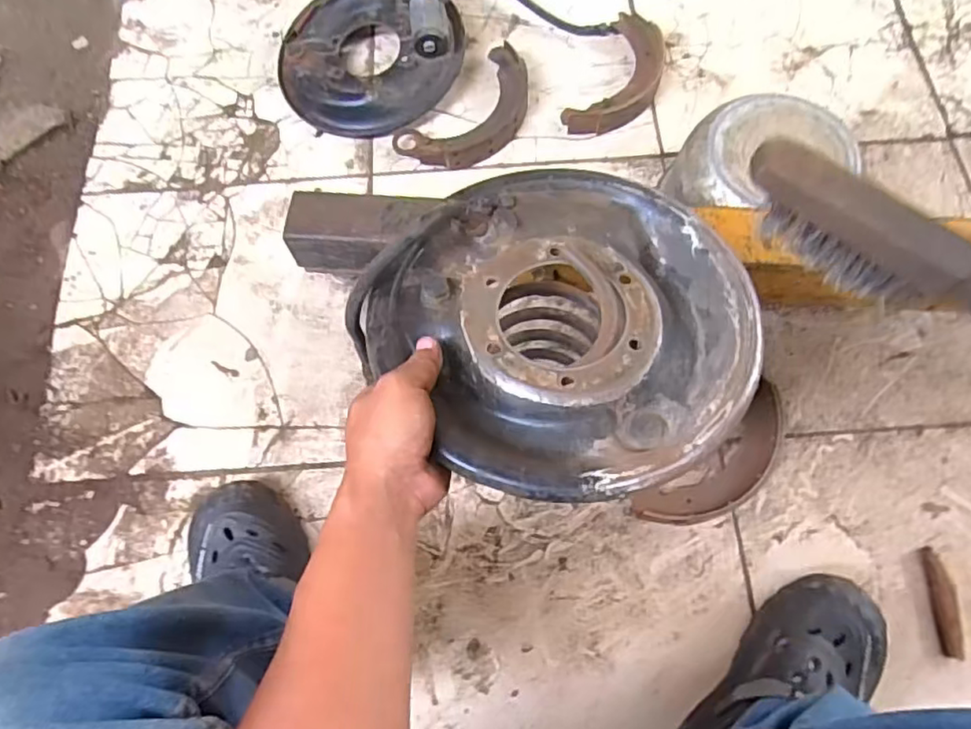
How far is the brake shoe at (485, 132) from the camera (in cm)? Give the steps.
Edges: (397, 153), (515, 50)
Real span parallel to the image plane ≈ 22.2 cm
Span in the image = √((515 − 397)² + (153 − 50)²) = 157 px
Focal length ≈ 630 px
Depth = focal length × real span ÷ span in the image = 630 × 22.2 ÷ 157 = 89.1 cm
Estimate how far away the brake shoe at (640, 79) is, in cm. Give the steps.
Edges: (637, 14), (570, 134)
Real span parallel to the image plane ≈ 19.7 cm
Span in the image = √((637 − 570)² + (134 − 14)²) = 137 px
Depth = focal length × real span ÷ span in the image = 630 × 19.7 ÷ 137 = 90.6 cm
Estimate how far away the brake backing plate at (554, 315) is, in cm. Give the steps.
Edges: (345, 325), (762, 325)
Real span parallel to the image plane ≈ 29.3 cm
Span in the image = 762 − 345 = 417 px
Depth = focal length × real span ÷ span in the image = 630 × 29.3 ÷ 417 = 44.3 cm
